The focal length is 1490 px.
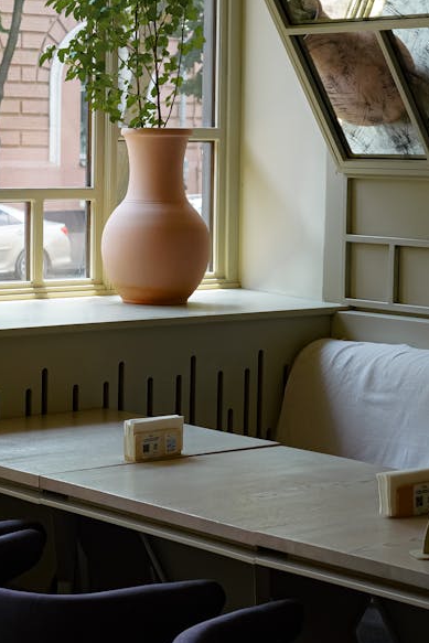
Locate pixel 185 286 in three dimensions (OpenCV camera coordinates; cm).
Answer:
(-9, -11, 460)

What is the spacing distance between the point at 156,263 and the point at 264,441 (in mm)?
1043

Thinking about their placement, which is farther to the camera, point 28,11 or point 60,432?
point 28,11

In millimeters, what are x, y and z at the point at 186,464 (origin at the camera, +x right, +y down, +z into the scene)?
(-62, 319, 3356)

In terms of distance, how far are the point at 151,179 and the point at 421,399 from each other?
3.50 feet

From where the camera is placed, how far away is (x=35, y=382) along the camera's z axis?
4.07 meters

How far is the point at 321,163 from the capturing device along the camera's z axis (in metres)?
4.99

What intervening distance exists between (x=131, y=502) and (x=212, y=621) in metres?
0.53

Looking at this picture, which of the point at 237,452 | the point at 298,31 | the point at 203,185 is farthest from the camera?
the point at 203,185

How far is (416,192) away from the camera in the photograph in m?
4.57

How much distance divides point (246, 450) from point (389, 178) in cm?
141

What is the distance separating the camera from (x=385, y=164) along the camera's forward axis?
15.1 ft

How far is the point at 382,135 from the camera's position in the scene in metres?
4.56

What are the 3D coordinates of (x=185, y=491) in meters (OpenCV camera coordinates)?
(-0.06, 0.34, 3.06)

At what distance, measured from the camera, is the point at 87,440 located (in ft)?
12.0

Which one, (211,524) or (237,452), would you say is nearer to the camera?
(211,524)

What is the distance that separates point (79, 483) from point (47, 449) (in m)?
0.43

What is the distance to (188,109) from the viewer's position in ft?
17.0

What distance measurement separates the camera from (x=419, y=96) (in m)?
4.36

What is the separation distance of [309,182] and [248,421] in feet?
3.00

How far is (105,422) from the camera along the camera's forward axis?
3935 mm

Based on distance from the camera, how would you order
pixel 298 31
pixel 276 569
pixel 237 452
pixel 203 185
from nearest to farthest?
pixel 276 569
pixel 237 452
pixel 298 31
pixel 203 185

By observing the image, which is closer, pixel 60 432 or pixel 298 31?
pixel 60 432
